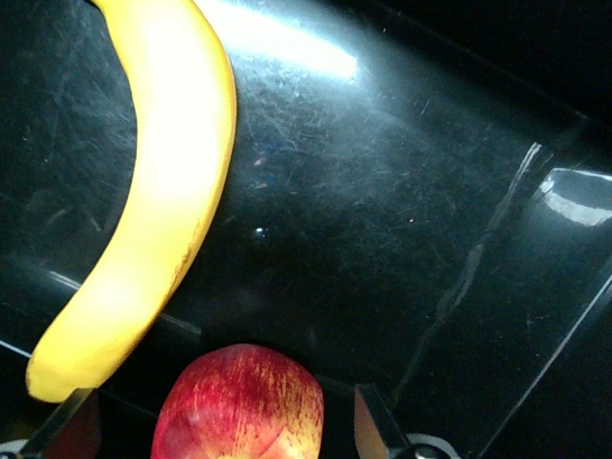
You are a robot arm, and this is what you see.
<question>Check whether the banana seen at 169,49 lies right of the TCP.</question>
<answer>No</answer>
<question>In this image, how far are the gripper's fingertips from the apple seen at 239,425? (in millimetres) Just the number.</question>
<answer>17</answer>
